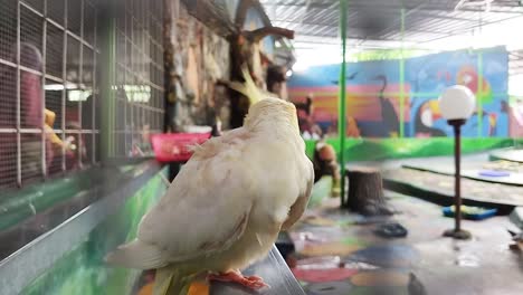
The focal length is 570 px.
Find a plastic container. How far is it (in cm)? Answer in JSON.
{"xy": [471, 212], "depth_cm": 481.2}
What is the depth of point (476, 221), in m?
4.785
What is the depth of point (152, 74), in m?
2.622
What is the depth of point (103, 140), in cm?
252.0
